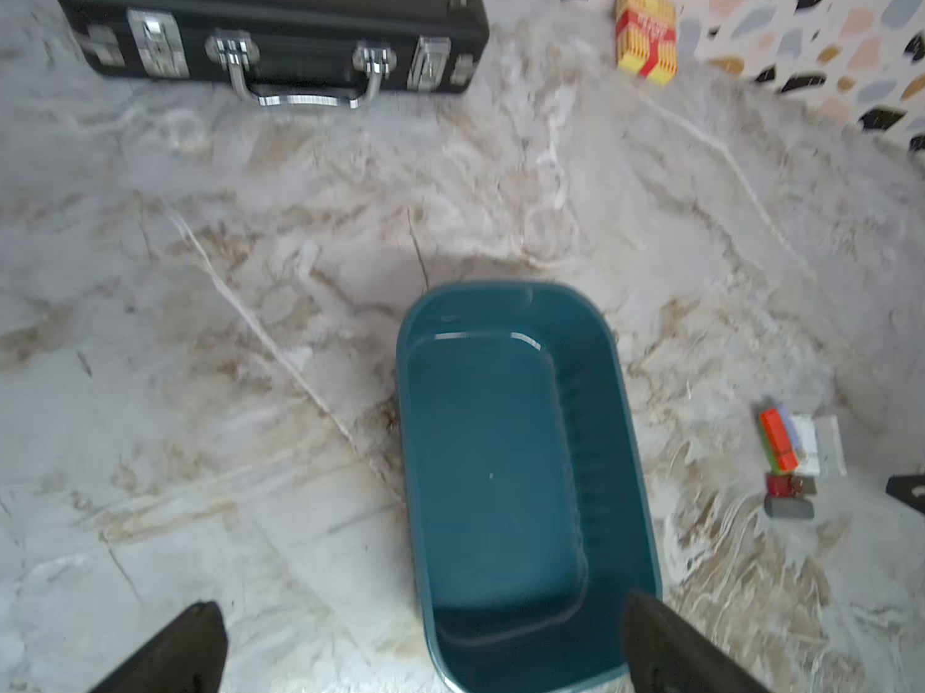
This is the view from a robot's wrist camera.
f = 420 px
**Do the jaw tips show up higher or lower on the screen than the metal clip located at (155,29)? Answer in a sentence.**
The jaw tips are lower in the 2D image.

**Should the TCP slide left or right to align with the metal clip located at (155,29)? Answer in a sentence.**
Horizontally, the metal clip located at (155,29) is offset from the gripper to the left.

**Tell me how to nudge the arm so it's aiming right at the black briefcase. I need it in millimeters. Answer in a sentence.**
To line the gripper up with the black briefcase, it should move 93 mm to the left and 152 mm up.

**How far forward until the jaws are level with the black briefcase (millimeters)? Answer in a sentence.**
Projected onto the approach axis, the distance from the fingertips to the black briefcase comes to 311 mm.

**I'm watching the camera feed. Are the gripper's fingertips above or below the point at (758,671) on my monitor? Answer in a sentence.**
In the image, the gripper's fingertips are above the point at (758,671).

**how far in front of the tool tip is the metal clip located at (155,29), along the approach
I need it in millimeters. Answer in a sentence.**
Looking down the gripper's axis, the fingertips are behind the metal clip located at (155,29) by 276 mm.

